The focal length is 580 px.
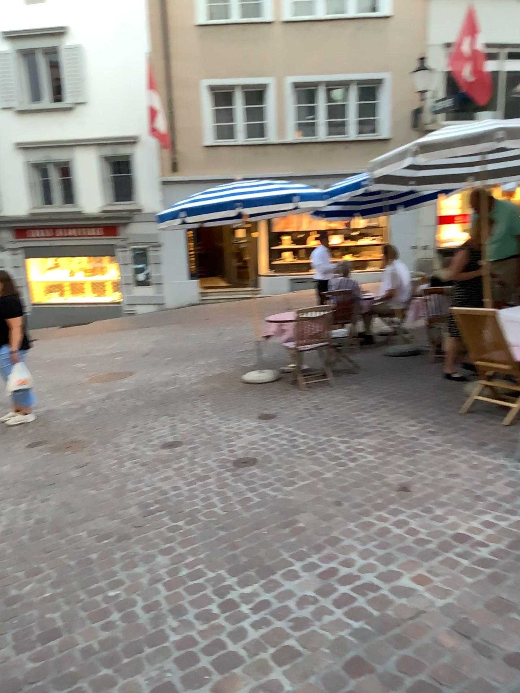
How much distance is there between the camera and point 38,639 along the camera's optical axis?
2395 mm

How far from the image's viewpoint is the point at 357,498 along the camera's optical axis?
133 inches

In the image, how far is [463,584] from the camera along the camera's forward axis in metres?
2.40

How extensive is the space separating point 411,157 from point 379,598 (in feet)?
11.1

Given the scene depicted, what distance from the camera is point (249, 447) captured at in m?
4.51

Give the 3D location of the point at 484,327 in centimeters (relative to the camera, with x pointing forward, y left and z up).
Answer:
(457, -179, 9)

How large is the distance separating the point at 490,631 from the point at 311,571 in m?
0.81

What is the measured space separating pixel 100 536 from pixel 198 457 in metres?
1.22

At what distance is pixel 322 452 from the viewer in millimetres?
4223

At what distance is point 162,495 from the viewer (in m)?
3.74

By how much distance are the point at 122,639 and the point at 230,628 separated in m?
0.44

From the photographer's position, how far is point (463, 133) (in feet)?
14.0

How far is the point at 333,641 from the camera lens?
2.16m

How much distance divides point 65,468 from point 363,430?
2.35 meters

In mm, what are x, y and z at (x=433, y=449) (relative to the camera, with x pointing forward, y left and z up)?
(4039, -1219, -773)

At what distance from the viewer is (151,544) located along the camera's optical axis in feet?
10.2

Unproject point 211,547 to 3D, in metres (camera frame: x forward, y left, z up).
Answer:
(3.00, 0.25, -1.08)
